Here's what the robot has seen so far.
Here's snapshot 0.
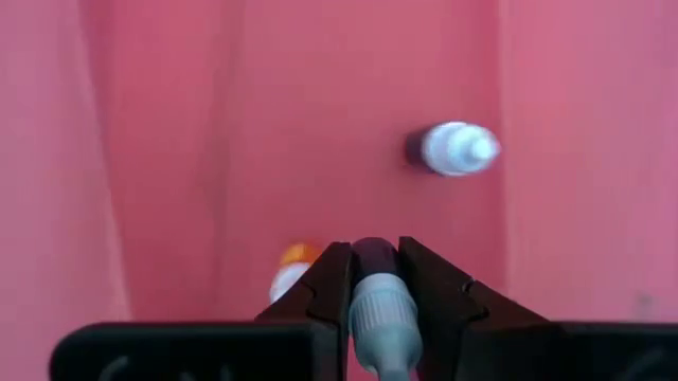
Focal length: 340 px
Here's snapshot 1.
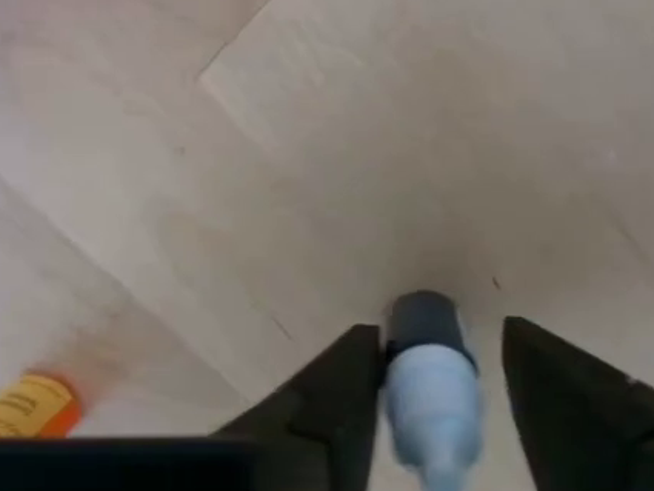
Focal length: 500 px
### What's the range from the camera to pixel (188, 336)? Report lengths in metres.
0.133 m

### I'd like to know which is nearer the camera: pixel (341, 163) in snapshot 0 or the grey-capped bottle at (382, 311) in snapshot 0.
the grey-capped bottle at (382, 311) in snapshot 0

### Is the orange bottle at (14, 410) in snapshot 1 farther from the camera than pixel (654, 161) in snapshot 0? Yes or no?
no

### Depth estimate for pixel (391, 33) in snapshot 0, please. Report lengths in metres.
0.139 m

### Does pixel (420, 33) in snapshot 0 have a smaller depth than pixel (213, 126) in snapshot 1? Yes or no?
no

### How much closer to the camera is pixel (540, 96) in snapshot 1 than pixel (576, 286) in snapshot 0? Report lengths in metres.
0.058 m

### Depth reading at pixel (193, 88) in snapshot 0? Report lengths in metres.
0.136 m

